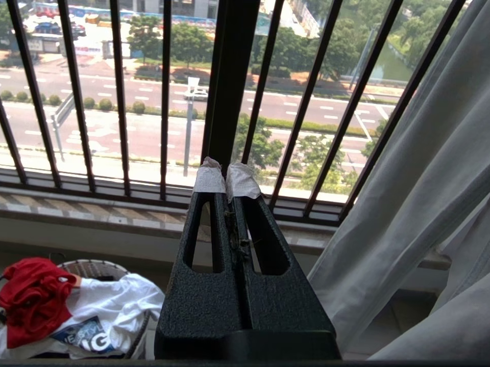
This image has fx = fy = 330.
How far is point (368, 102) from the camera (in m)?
0.899
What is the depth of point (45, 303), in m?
0.812
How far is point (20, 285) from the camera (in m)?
0.812
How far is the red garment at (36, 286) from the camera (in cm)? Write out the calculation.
Real span ≈ 20.7 cm
Edge pixels: (30, 257), (46, 335)
Apparent span = sqrt((46 - 30)^2 + (335 - 257)^2) = 80 px
Distance = focal length * real span / apparent span = 330 * 20.7 / 80 = 85.4 cm
